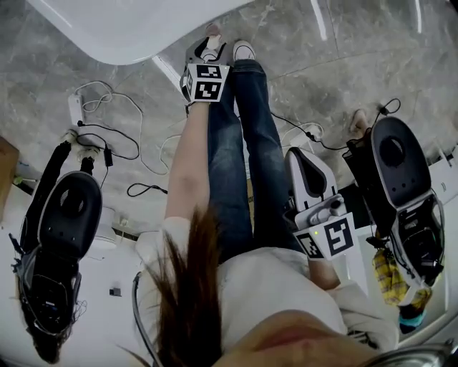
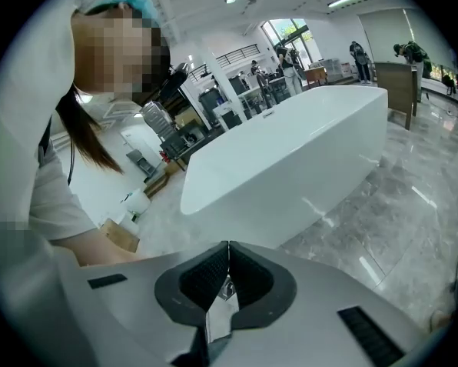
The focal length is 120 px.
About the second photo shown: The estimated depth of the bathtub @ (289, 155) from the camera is 0.3 m.
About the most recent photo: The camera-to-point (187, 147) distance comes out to 2.9 m.
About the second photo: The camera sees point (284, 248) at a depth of 0.6 m.
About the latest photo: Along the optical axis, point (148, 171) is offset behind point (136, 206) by 1.2 m.
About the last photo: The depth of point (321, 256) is 0.5 m.
